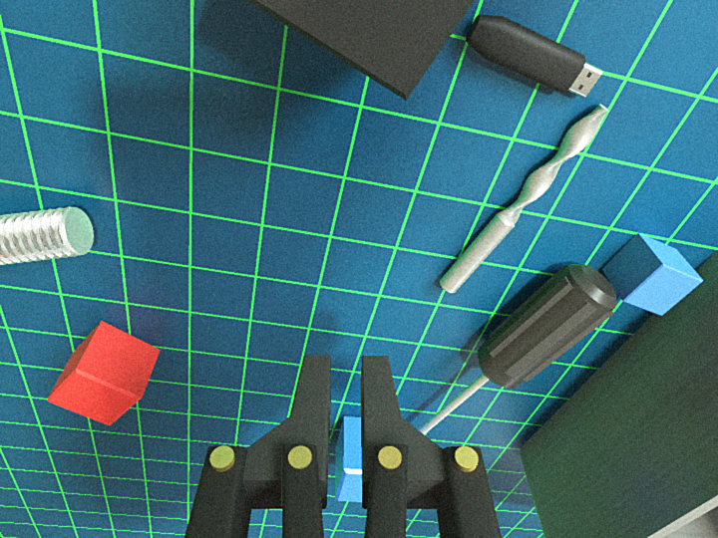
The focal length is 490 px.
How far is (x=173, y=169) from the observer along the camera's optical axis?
155mm

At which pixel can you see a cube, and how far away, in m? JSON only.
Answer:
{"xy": [105, 375], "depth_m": 0.184}

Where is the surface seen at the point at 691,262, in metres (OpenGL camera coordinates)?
(0.126, 0.002, -0.184)

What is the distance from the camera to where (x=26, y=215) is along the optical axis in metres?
0.15

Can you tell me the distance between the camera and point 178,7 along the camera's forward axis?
125 millimetres

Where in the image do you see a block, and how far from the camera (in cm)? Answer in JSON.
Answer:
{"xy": [650, 275], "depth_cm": 16.4}

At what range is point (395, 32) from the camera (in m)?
0.09

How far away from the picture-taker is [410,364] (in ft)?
0.72

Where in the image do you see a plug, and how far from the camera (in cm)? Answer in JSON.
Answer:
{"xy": [532, 55], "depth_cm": 12.8}

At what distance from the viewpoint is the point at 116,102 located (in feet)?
0.46

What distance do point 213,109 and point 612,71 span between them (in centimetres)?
11.5

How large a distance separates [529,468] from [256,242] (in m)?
0.19

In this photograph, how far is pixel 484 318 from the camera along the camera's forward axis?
0.20 meters

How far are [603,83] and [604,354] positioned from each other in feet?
0.42

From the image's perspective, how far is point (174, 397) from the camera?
0.23 m

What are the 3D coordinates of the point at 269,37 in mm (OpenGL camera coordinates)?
(-24, 62, -130)

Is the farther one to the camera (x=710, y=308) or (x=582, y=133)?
(x=710, y=308)

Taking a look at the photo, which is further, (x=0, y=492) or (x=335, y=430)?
(x=0, y=492)

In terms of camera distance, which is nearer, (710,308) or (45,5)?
(45,5)

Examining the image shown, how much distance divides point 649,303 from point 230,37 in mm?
161

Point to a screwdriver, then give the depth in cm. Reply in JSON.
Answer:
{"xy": [539, 331], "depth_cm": 17.9}
